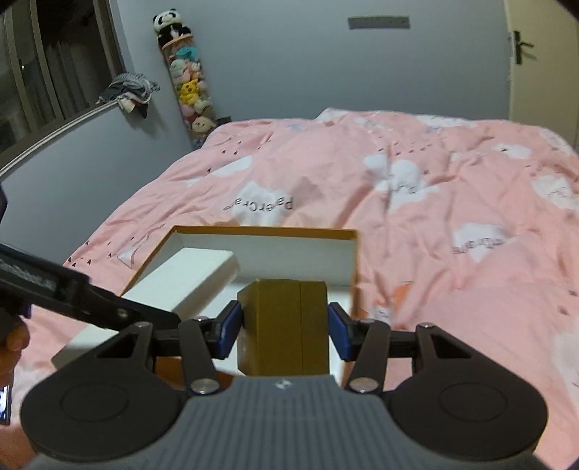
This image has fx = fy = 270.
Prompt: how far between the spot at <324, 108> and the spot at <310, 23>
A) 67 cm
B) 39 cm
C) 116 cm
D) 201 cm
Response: A) 67 cm

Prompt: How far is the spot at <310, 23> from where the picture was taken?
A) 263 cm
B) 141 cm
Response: B) 141 cm

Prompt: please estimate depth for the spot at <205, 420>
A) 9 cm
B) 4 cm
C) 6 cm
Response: B) 4 cm

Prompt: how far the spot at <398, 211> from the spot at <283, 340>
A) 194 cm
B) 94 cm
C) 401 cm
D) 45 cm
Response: D) 45 cm

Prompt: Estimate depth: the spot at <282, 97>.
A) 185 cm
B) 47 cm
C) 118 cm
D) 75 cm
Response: A) 185 cm

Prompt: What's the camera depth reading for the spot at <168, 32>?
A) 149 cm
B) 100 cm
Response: A) 149 cm

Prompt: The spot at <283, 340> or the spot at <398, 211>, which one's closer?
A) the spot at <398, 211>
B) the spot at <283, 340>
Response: B) the spot at <283, 340>

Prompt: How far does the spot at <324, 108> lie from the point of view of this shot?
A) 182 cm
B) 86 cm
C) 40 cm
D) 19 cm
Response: A) 182 cm

